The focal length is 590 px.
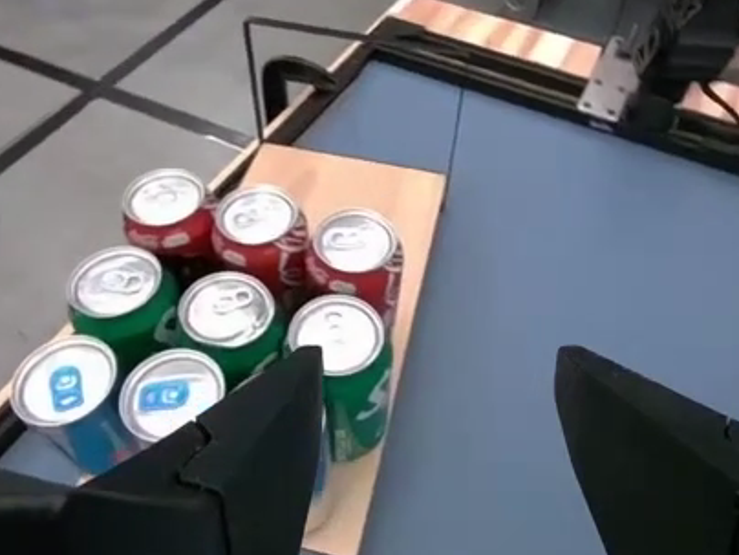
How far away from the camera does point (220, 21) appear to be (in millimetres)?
2276

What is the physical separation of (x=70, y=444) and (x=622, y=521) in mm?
304

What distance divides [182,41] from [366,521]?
2189 mm

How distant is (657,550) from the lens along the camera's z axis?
7.4 centimetres

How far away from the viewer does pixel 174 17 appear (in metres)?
2.290

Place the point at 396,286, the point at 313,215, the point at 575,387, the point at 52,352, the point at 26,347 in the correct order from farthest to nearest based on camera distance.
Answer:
1. the point at 26,347
2. the point at 313,215
3. the point at 396,286
4. the point at 52,352
5. the point at 575,387

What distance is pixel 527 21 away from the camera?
6.886 ft

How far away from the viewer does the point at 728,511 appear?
6.0 cm

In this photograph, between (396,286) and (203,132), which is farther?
(203,132)

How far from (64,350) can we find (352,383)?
15.6 centimetres

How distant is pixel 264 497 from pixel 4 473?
0.879 feet

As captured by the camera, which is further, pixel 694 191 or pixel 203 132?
pixel 203 132

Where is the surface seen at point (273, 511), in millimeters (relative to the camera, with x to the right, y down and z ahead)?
(-12, 30, 76)

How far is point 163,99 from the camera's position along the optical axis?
2001 mm

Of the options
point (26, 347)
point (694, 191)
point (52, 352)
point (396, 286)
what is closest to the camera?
point (52, 352)

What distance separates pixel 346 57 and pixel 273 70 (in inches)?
4.19

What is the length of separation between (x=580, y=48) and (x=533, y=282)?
1.368 feet

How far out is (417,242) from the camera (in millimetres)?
555

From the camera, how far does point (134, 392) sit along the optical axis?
0.308 metres

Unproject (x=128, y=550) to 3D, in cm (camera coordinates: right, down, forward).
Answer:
(-1.7, 2.0, 4.3)

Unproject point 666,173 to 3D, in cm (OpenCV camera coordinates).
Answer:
(34.4, -12.1, 67.0)

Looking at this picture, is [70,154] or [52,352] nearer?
[52,352]

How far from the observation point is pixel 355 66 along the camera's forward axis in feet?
2.499
